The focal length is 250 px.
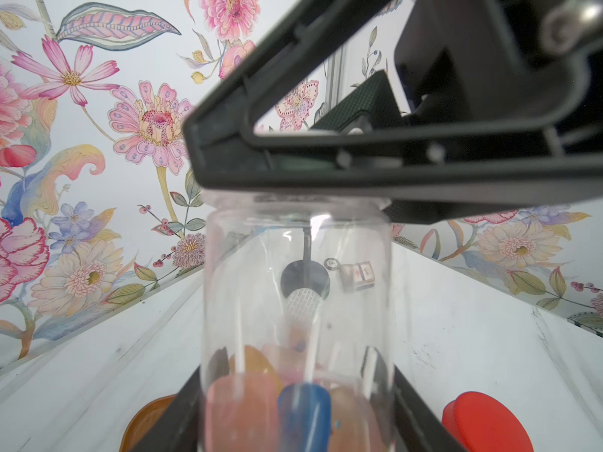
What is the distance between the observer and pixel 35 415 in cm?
32.4

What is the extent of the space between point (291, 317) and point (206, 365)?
0.030 m

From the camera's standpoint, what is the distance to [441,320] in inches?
18.89

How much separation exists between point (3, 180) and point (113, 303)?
0.250 meters

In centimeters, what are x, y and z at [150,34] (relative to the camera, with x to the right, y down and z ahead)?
(-24.0, -28.4, 38.9)

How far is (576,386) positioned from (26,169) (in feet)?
2.773

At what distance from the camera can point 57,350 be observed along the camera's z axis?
1.299 feet

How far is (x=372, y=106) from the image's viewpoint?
0.339ft

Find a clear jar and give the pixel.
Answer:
(294, 274)

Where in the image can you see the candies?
(245,411)

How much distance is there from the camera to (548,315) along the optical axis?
1.661ft

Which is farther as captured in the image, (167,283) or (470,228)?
(470,228)

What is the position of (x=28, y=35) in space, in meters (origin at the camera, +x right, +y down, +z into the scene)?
(-0.337, -0.220, 0.300)

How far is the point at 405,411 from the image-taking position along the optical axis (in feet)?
0.222

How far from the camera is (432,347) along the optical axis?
434 mm

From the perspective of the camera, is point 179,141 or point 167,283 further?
point 167,283

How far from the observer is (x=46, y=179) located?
35.3 cm

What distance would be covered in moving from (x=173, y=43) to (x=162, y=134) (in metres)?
0.142

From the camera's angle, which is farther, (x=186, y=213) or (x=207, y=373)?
(x=186, y=213)
